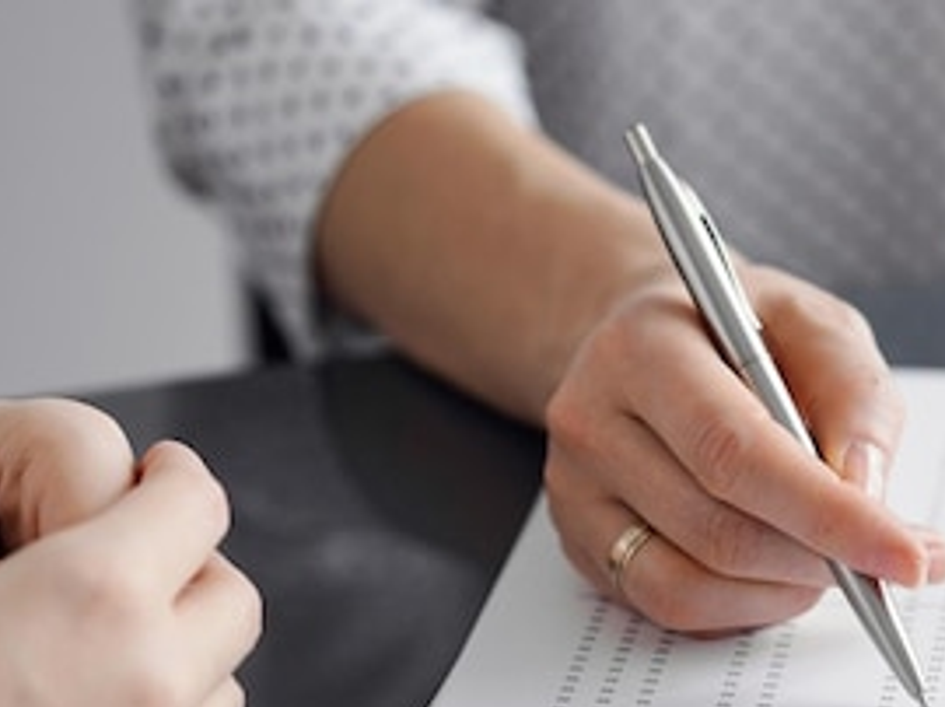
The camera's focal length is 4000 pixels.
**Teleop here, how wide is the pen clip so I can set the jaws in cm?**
0.4 cm

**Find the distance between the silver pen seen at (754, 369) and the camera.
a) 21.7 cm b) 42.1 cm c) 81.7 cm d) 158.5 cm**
c)

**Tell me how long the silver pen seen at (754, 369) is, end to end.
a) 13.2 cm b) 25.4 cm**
a)

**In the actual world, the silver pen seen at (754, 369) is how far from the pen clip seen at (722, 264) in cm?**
2.5 cm

